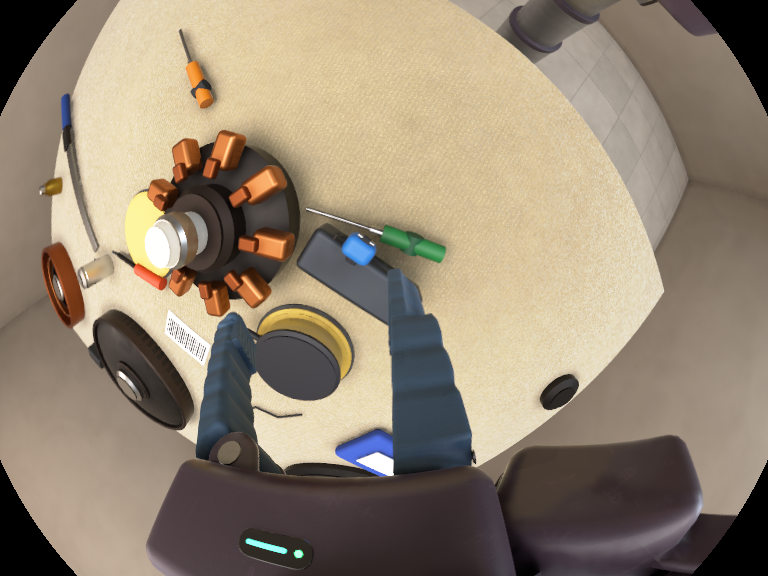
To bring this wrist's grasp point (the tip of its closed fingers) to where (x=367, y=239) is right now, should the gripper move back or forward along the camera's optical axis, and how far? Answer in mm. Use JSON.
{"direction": "forward", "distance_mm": 72}

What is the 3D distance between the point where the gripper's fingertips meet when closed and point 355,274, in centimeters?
11.4

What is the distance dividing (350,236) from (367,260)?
3.2cm

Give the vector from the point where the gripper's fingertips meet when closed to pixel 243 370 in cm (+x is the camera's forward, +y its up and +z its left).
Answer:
(-5.0, -5.2, 9.8)

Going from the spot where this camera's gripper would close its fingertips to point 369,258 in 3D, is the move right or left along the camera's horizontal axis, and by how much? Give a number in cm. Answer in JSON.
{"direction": "left", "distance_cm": 2.1}

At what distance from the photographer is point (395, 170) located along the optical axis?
1.041 ft

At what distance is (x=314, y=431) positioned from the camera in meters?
0.548

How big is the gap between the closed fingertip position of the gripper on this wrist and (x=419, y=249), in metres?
0.158

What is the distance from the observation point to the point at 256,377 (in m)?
0.476

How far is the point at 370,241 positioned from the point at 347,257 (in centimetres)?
3.1

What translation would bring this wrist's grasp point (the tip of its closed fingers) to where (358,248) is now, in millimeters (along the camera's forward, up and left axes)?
(72, 45, 33)

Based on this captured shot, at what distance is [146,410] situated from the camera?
53.5cm

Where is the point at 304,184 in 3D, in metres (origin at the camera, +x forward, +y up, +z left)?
(0.325, 0.146, 0.112)

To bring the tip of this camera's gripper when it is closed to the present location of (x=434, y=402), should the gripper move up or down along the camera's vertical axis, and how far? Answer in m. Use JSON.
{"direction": "down", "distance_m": 0.032}

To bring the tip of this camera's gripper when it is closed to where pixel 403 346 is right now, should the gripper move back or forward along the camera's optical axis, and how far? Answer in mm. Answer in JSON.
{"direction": "back", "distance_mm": 94}

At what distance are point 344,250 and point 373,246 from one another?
0.032 m

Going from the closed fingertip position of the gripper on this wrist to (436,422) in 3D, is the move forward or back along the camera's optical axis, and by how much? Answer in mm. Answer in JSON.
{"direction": "back", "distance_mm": 130}

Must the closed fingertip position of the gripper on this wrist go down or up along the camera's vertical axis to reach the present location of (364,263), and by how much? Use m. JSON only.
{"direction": "up", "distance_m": 0.029}

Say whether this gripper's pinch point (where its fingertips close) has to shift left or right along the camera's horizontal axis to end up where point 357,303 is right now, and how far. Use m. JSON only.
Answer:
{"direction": "left", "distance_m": 0.039}

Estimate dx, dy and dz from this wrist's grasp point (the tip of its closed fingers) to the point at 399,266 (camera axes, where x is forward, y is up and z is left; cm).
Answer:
(17.9, 3.4, -1.7)
